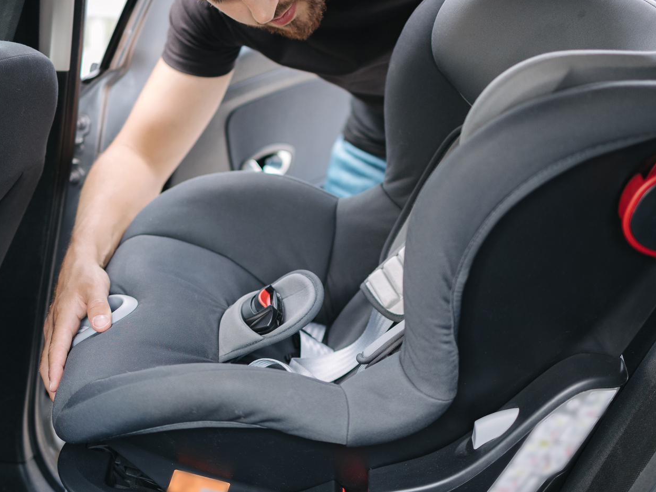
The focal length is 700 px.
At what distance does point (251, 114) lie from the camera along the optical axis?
213 centimetres

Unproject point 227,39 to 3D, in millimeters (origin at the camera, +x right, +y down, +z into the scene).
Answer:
(-225, -466, 1570)

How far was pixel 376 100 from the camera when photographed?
1.67 m

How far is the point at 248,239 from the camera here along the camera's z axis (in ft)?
4.04

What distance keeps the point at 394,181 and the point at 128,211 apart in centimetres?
55

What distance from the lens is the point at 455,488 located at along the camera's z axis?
0.85 metres

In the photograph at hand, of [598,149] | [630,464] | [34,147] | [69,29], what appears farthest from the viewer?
[69,29]

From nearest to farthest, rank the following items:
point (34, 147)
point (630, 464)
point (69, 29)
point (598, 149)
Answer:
point (598, 149) → point (630, 464) → point (34, 147) → point (69, 29)

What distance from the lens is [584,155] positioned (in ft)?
2.22

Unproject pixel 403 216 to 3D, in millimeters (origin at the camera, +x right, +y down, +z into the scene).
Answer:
(127, -49, 1156)

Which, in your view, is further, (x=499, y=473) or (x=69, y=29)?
(x=69, y=29)

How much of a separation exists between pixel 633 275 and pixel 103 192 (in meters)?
1.03

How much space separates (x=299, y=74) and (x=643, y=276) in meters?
1.57

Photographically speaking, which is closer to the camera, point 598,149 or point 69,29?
point 598,149

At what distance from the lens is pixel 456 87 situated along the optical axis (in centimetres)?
102

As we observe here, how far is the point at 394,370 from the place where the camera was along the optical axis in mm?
841

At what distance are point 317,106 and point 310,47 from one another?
779 millimetres

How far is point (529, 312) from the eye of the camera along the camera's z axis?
2.55ft

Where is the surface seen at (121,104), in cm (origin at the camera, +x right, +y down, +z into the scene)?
(-53, -37, 183)

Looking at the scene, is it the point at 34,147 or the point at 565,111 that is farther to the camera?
the point at 34,147

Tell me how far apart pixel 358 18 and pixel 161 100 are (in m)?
0.50

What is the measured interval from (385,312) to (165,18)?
4.12ft

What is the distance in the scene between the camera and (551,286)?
76 cm
